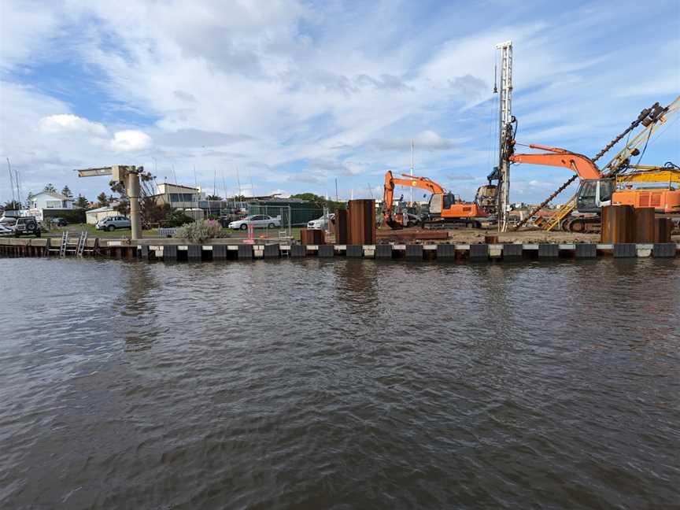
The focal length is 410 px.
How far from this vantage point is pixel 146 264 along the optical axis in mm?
23344

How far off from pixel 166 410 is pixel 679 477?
5.91 m

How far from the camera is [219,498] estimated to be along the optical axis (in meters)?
3.87

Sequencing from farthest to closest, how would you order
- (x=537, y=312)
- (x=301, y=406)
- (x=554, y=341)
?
(x=537, y=312)
(x=554, y=341)
(x=301, y=406)

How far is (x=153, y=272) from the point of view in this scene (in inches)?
768

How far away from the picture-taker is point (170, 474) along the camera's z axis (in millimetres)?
4223

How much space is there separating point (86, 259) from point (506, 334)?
27.3 meters

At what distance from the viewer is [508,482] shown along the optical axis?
3.99m

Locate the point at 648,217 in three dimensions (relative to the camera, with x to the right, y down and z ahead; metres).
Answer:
(15.82, -1.92, 20.83)

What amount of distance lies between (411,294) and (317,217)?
38529 millimetres

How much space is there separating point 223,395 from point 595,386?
5415 mm

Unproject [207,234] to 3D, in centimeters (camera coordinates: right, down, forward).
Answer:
(-877, -133, 2681)

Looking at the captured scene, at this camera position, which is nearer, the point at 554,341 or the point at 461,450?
the point at 461,450

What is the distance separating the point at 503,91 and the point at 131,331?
43.1 metres

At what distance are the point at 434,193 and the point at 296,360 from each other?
2729 cm

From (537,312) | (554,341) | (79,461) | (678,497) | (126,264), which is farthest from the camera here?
(126,264)

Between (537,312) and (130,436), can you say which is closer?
(130,436)

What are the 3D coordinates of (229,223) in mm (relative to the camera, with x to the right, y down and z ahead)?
(-11270, -3168, 41344)

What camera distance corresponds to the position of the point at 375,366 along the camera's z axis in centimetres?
684

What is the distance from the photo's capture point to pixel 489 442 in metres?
4.61

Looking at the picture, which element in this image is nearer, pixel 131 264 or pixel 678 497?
pixel 678 497

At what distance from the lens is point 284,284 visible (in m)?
15.1

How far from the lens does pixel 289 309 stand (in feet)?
36.1
